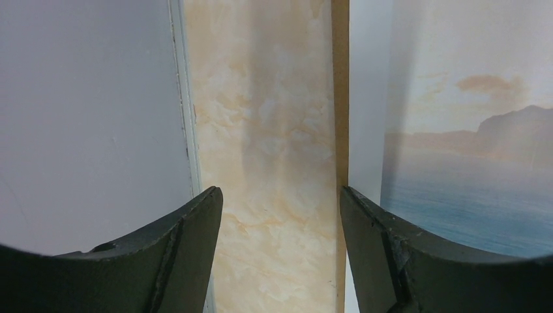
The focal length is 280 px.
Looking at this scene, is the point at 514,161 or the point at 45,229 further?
the point at 45,229

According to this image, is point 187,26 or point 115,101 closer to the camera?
point 187,26

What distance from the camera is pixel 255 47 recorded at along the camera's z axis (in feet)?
0.49

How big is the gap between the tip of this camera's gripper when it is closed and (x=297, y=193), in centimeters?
2.3

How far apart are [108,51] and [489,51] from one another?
213mm

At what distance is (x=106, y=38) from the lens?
0.18 metres

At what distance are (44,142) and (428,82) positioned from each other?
0.21 m

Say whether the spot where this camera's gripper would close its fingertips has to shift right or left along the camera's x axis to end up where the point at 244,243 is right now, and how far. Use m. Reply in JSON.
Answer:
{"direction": "left", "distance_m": 0.027}

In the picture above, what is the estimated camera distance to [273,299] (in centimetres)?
21.4

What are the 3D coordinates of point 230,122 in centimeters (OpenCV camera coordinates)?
(-3.1, -2.1, 17.5)

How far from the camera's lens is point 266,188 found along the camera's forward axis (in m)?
0.18

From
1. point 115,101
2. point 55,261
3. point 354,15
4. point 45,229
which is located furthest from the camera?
point 115,101

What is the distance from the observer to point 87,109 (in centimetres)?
18.3

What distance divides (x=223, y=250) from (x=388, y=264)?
0.17m

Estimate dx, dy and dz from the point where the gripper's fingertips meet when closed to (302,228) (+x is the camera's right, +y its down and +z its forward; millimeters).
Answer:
(13, 26, 28)

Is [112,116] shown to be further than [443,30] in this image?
Yes

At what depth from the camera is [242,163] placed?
0.18m

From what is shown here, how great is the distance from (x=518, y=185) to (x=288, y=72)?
0.11 m

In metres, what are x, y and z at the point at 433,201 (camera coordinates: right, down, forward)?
(0.072, 0.021, 0.133)

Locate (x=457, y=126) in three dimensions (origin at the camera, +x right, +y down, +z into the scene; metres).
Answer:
(0.075, -0.013, 0.118)

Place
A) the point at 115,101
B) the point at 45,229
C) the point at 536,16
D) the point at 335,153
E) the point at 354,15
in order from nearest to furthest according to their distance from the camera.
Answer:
the point at 536,16, the point at 354,15, the point at 335,153, the point at 45,229, the point at 115,101

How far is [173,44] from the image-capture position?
23.4 cm

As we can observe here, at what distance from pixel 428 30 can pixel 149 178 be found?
0.744 ft

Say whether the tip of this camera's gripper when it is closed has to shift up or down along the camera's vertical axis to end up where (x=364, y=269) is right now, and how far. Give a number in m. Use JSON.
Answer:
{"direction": "down", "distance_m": 0.024}

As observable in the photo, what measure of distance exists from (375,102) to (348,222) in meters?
0.06

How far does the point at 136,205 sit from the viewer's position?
0.771 ft

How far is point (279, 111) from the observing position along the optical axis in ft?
0.51
